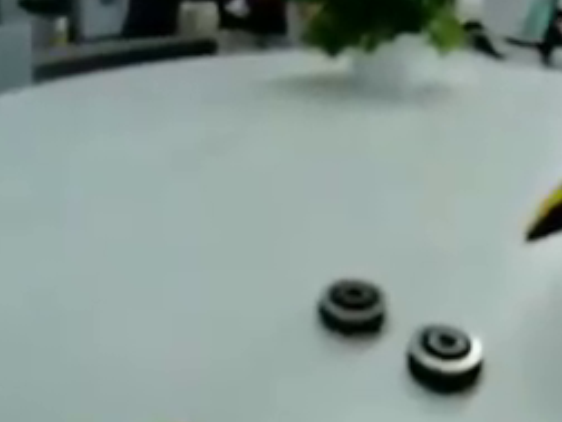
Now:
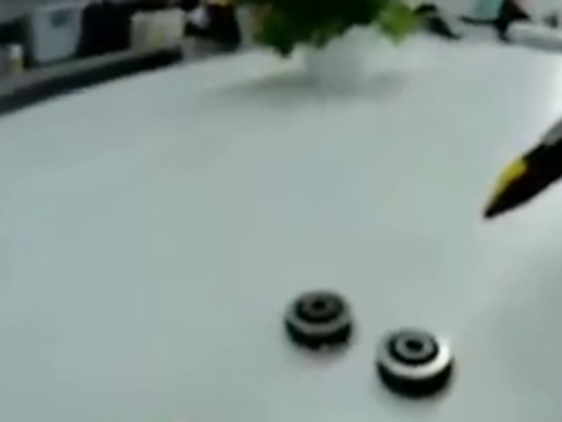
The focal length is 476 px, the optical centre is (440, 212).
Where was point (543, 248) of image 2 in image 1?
out of view
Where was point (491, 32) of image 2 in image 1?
[535, 55]
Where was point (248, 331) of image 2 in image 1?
[277, 318]
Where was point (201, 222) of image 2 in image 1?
[239, 205]
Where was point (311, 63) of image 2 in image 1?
[358, 66]
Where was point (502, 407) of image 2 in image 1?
[528, 414]
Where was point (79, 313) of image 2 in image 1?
[107, 279]
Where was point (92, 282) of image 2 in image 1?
[123, 251]
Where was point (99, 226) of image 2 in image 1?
[135, 198]
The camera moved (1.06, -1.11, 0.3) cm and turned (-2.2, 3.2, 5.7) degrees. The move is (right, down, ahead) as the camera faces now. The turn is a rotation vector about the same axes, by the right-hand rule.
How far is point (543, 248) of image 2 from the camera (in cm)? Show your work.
Same point in image 1: out of view, so can't triangulate
Estimated depth ~ 41.5 cm
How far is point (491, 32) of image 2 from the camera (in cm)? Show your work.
Same point in image 1: (535, 55)
Lens distortion: too large to triangulate
Estimated depth ~ 217.0 cm
